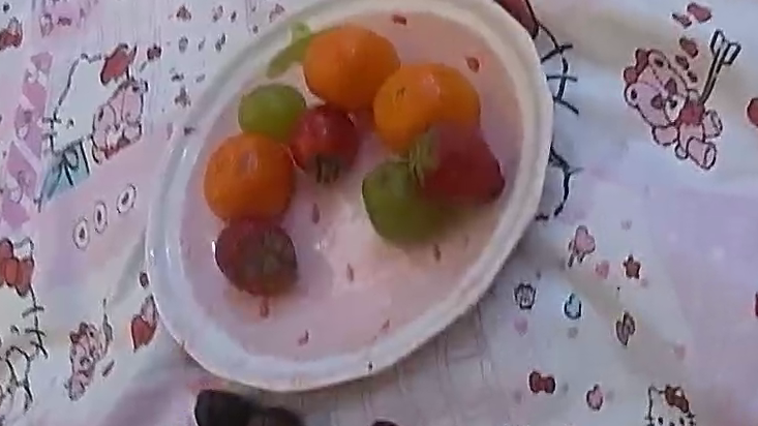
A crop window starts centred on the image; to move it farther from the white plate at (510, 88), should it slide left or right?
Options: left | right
left

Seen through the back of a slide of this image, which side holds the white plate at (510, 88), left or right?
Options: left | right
left

